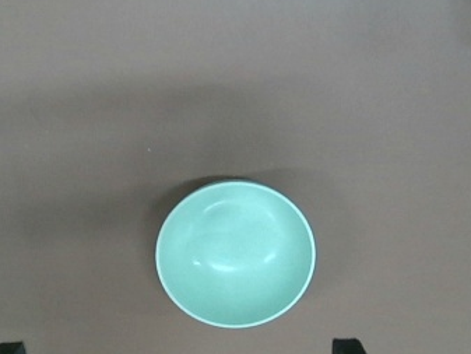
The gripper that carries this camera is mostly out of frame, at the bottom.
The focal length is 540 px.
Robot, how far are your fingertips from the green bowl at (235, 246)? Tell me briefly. The green bowl is 0.340 metres away.
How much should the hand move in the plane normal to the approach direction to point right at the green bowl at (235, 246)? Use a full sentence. It's 0.032 metres right and 0.064 metres down in the gripper's frame.
